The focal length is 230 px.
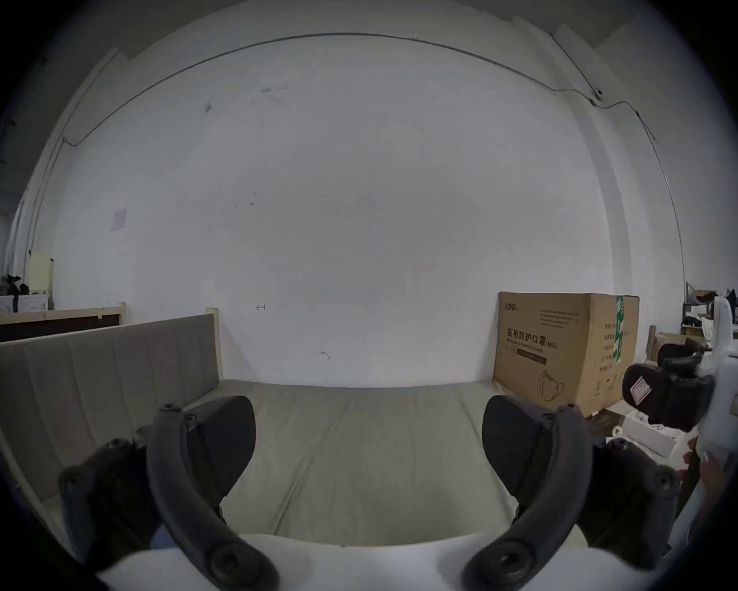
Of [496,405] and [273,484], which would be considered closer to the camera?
[496,405]

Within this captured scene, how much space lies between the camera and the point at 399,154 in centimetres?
107.2

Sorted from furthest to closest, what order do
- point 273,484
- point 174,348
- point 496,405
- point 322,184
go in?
1. point 322,184
2. point 174,348
3. point 273,484
4. point 496,405

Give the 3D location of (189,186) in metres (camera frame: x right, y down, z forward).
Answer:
(-1.099, -0.668, 1.006)

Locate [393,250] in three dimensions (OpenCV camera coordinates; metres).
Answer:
(0.121, -0.217, 1.089)

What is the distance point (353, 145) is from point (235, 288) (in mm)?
987

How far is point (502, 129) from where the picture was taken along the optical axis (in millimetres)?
1082

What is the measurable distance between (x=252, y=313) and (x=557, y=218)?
1.948 meters

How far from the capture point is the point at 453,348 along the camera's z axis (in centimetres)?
111.6

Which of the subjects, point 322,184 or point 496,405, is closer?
point 496,405

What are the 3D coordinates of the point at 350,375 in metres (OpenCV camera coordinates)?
(-0.093, 0.398, 1.082)

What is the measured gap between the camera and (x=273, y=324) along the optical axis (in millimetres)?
1060

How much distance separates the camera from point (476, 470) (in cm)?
44.4

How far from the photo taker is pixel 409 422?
0.742 metres

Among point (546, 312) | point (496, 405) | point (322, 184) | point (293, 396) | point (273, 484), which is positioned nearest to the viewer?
point (496, 405)

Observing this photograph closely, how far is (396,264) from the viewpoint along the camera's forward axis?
109.2 centimetres

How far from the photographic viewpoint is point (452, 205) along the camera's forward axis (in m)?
1.096

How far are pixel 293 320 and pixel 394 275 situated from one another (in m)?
0.539

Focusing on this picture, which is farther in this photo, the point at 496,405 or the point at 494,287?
the point at 494,287

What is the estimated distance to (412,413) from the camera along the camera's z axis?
809mm

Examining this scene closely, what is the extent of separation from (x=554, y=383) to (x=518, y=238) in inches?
32.91

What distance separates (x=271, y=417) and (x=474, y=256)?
47.29 inches

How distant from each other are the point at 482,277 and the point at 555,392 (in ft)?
2.249
